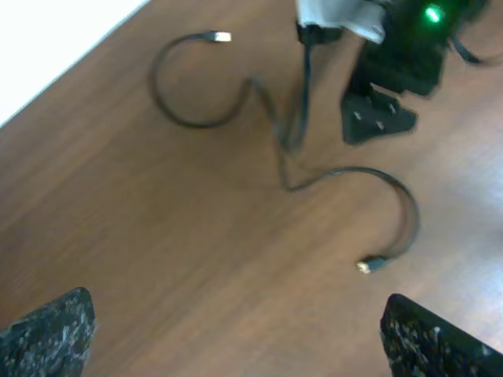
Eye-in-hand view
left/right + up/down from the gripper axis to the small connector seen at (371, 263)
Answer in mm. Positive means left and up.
(-161, -203)
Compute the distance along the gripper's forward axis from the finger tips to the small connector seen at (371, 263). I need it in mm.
276
